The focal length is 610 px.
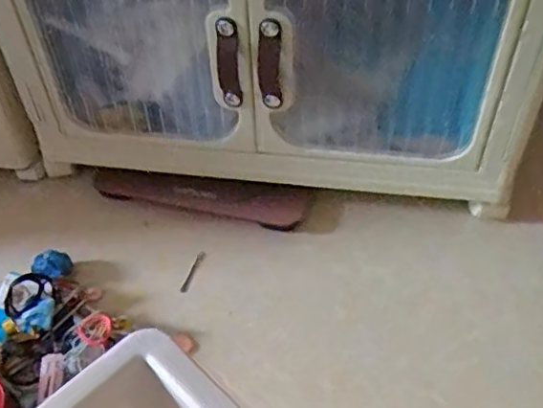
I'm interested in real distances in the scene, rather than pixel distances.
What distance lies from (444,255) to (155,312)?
30.9 centimetres

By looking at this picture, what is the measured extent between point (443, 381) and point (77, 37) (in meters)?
0.481

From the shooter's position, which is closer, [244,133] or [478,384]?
[478,384]

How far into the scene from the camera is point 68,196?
2.409 ft

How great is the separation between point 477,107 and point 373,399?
0.282 meters

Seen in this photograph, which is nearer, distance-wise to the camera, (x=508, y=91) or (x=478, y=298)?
(x=508, y=91)

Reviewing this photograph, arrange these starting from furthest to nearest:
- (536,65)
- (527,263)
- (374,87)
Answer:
1. (527,263)
2. (374,87)
3. (536,65)

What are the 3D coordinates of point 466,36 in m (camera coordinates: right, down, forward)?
(0.164, -0.141, 0.521)

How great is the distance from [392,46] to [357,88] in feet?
0.183

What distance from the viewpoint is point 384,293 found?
630 millimetres

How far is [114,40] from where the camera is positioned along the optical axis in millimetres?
600

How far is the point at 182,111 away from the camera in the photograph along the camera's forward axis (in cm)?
63.0

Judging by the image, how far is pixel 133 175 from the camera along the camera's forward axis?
73.2cm

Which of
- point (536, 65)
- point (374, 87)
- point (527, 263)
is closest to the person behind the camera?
point (536, 65)

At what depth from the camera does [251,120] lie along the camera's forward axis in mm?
617

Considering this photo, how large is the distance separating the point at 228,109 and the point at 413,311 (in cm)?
27.3

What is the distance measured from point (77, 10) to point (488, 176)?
432 mm

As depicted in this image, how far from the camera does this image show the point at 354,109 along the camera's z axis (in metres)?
0.601

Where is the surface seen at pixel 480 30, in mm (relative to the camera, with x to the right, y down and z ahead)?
(173, -144, 515)

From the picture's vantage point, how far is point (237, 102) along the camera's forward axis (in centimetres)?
59.7

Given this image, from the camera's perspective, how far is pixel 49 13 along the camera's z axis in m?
0.574

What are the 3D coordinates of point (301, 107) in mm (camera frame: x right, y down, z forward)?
(30, -95, 604)

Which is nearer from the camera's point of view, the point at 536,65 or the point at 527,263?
the point at 536,65
